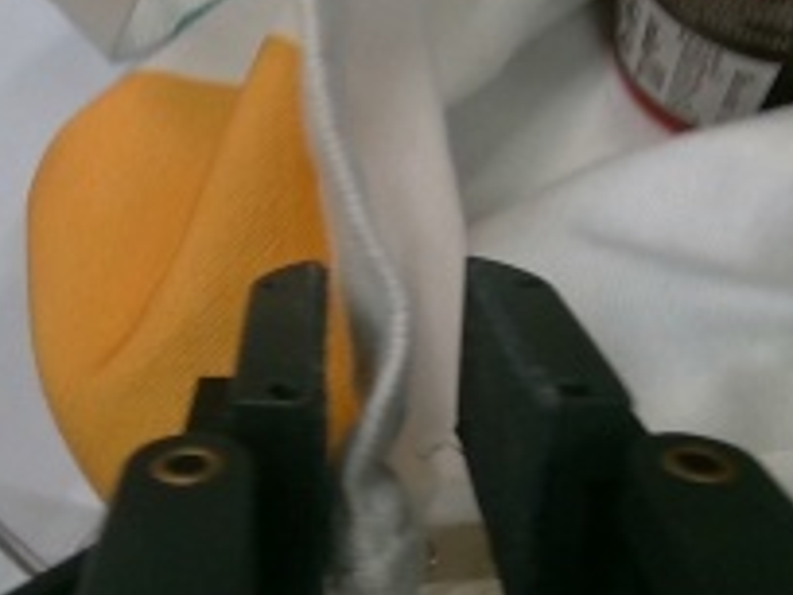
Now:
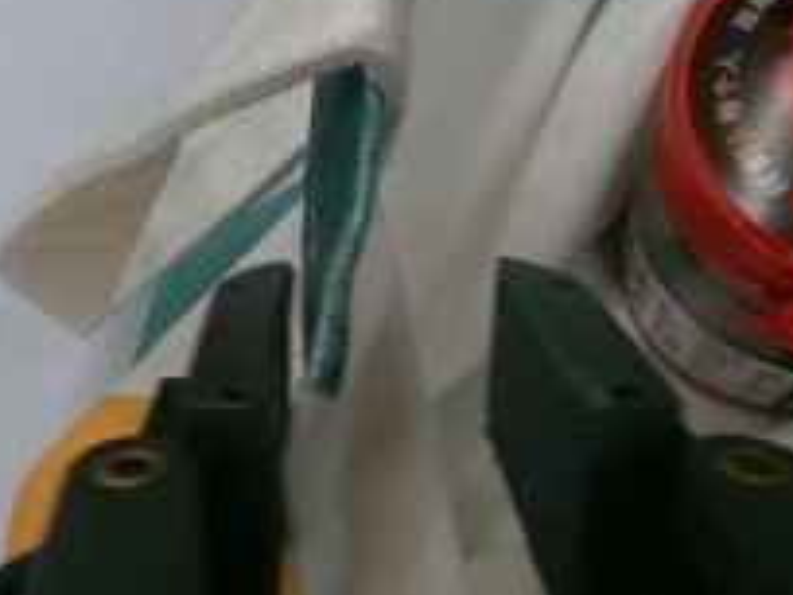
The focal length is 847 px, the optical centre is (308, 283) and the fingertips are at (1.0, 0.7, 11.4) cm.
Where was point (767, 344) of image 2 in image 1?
[743, 16]
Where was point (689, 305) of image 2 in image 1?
[674, 1]
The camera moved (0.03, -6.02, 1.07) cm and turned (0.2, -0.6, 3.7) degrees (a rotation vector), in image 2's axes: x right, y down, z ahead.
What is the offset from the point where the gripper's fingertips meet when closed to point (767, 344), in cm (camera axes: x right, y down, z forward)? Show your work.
In image 1: (743, 16)
Lens distortion: small
Without the rotation = (743, 16) rotated by (-0.2, 0.6, -3.7) degrees = (736, -10)
Parallax in y = -10 − 344 = -354 px
Pixels from centre = -10 − 283 = -293 px
Depth = (focal length × move down − pixels from centre × move ahead) ÷ parallax = (847 × (-6.02) − (-293) × 1.07) ÷ (-354) = (-5098.94 − (-313.51)) ÷ (-354) = -4785.43 ÷ (-354) = 13.5 cm
Right of the camera = (x − centre x) × depth ÷ focal length = (767 − 308) × 13.5 ÷ 847 = 7.3 cm
Down from the camera = (y − centre y) × depth ÷ focal length = (344 − 283) × 13.5 ÷ 847 = 1.0 cm
Offset = (right, down, depth) − fingertips = (7.3, 1.0, 13.5) − (1.0, 0.7, 11.4) = (6.3, 0.3, 2.1) cm
Would closing now pinch that exact spot? no
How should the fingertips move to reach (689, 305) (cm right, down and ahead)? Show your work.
In image 1: (674, 1)
Lens distortion: small
Without the rotation = (674, 1) rotated by (-0.2, 0.6, -3.7) degrees = (665, -20)
Parallax in y = -20 − 305 = -325 px
Pixels from centre = -20 − 283 = -303 px
Depth = (focal length × move down − pixels from centre × move ahead) ÷ parallax = (847 × (-6.02) − (-303) × 1.07) ÷ (-325) = (-5098.94 − (-324.21)) ÷ (-325) = -4774.73 ÷ (-325) = 14.7 cm
Right of the camera = (x − centre x) × depth ÷ focal length = (689 − 308) × 14.7 ÷ 847 = 6.6 cm
Down from the camera = (y − centre y) × depth ÷ focal length = (305 − 283) × 14.7 ÷ 847 = 0.4 cm
Offset = (right, down, depth) − fingertips = (6.6, 0.4, 14.7) − (1.0, 0.7, 11.4) = (5.6, -0.3, 3.3) cm
Would closing now pinch that exact spot? no
